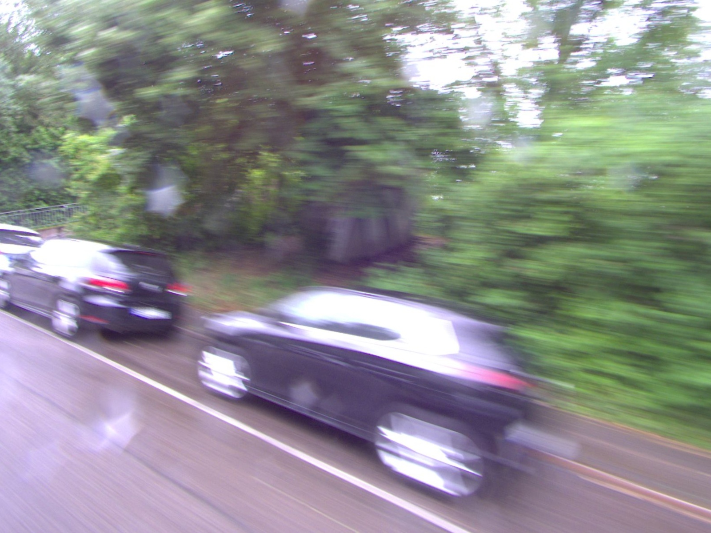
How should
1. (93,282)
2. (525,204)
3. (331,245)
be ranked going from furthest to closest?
1. (331,245)
2. (525,204)
3. (93,282)

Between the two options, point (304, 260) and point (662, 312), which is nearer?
point (662, 312)

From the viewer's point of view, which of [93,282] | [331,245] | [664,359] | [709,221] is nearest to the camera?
[709,221]

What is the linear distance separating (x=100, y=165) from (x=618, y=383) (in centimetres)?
1552

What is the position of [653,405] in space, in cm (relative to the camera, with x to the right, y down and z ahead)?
(392, 175, 560)

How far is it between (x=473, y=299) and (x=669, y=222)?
3.35m

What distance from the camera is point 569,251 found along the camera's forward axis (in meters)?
6.20

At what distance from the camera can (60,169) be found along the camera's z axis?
64.3ft

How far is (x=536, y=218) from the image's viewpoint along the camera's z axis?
6913 millimetres

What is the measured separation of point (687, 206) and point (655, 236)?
0.49 meters

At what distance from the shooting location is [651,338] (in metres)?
6.01

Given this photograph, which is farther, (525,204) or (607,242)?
(525,204)

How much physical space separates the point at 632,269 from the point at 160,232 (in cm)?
1360

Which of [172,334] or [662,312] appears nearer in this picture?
[662,312]

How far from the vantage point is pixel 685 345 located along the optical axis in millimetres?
5412

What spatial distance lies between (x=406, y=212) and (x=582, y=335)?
869 cm

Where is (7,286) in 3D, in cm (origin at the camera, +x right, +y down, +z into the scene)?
(-616, 35, 796)

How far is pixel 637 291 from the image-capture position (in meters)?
5.86

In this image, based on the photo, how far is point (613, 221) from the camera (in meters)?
5.90

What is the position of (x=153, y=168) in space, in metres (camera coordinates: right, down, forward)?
(-4.95, -2.32, 10.99)

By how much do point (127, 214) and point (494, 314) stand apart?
1192 centimetres

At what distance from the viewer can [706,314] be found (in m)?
5.10

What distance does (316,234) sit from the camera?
39.2 feet
